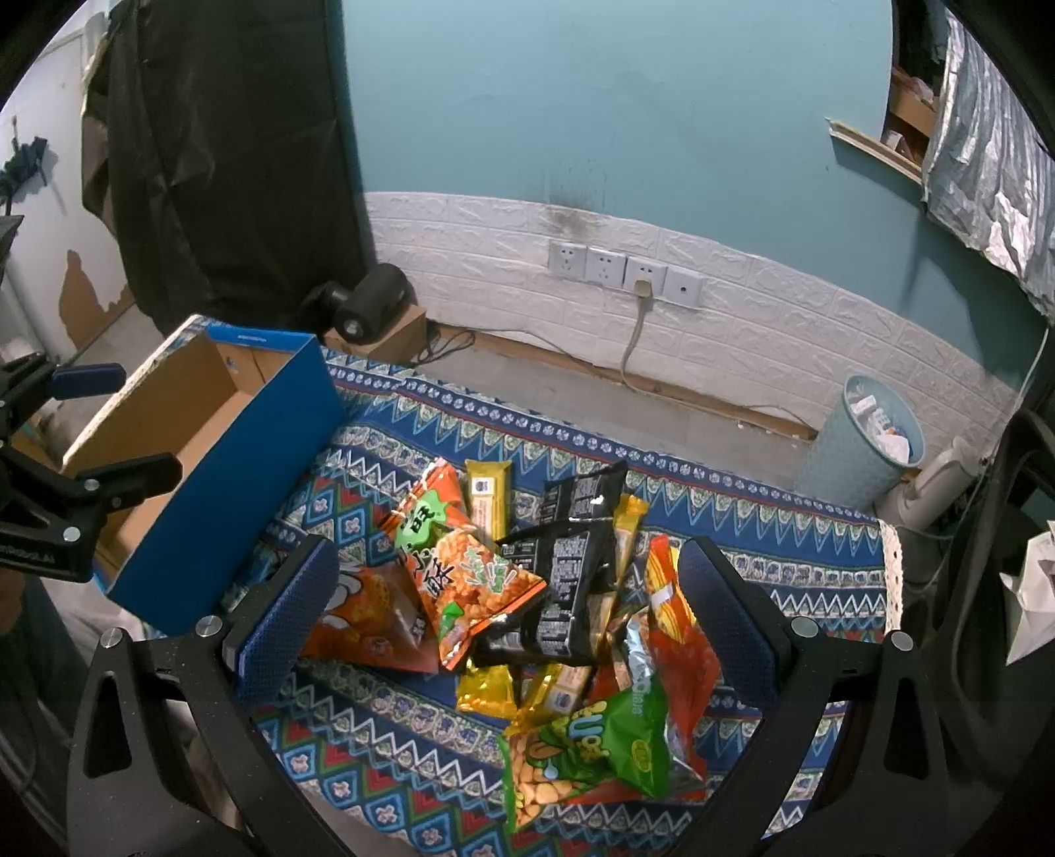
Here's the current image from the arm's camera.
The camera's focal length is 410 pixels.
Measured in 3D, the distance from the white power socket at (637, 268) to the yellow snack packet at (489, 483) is 63 centimeters.
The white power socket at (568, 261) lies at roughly 83 centimeters from the camera.
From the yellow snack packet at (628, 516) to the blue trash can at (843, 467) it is 60 centimeters.
